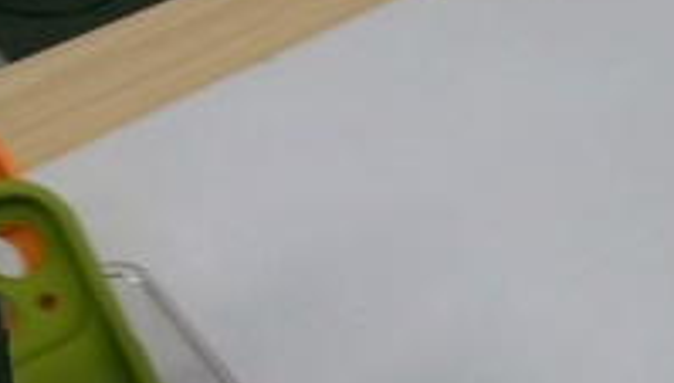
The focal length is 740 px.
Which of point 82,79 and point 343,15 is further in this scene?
point 343,15

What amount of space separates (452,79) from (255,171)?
114 mm

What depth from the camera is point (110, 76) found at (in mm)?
390

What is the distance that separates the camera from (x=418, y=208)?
31.3cm

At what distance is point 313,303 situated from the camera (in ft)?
0.90

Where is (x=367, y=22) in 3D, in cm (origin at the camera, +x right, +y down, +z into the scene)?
(1.5, -8.8, 40.1)

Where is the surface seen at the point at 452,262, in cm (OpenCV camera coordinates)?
(4.5, 2.9, 29.5)

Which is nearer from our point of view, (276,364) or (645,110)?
(276,364)

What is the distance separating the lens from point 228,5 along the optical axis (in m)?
0.44

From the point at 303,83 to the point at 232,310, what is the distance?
0.14m

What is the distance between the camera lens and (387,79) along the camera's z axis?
1.211ft

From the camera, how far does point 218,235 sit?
295 mm

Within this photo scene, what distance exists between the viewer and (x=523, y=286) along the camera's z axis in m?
0.29

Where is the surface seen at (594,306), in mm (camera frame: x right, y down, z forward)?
(99, 45, 286)

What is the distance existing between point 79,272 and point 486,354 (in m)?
0.16

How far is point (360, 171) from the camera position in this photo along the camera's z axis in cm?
32.6

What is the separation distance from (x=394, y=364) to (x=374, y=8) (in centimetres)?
21.8

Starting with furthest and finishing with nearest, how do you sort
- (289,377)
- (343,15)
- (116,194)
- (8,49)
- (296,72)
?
(8,49) > (343,15) > (296,72) > (116,194) > (289,377)

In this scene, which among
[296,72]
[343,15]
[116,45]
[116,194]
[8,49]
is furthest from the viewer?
[8,49]

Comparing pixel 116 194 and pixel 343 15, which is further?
pixel 343 15

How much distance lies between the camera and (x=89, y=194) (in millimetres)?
304

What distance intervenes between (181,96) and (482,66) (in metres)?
0.15

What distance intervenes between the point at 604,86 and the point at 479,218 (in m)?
0.12
